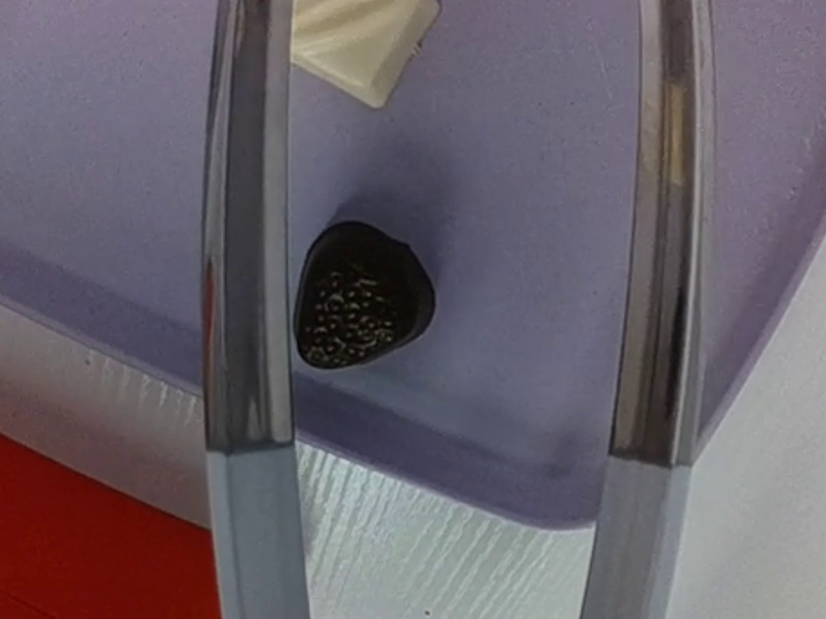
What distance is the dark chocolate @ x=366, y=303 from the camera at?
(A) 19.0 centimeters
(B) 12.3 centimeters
B
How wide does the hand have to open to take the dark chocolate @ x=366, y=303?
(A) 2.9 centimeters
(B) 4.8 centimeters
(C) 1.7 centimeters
A
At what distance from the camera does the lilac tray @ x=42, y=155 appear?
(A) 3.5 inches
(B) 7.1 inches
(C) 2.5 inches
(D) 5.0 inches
D
